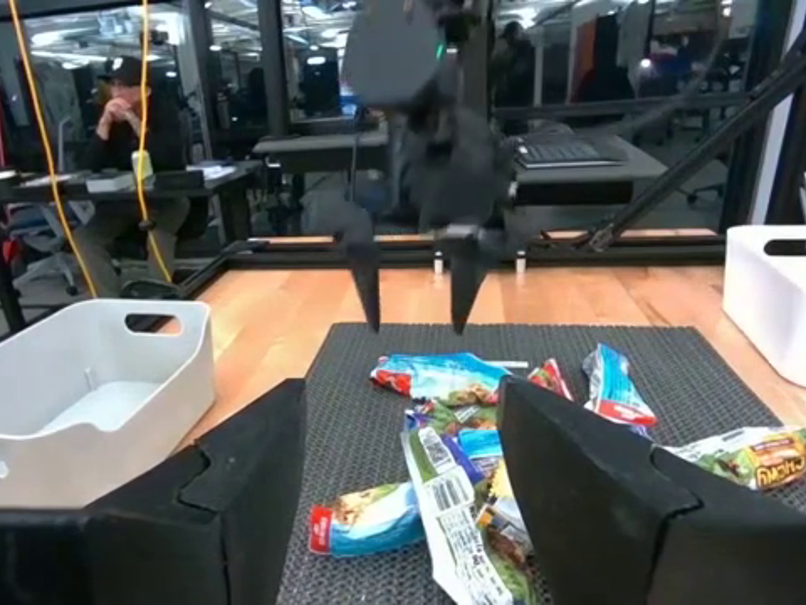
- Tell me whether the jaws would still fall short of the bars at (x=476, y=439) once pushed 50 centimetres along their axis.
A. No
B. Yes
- A.
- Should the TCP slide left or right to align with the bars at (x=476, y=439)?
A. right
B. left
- A.
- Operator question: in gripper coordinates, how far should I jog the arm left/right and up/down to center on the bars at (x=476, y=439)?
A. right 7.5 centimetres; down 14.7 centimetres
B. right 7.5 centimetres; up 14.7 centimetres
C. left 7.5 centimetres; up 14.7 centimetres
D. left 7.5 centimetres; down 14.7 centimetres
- A.
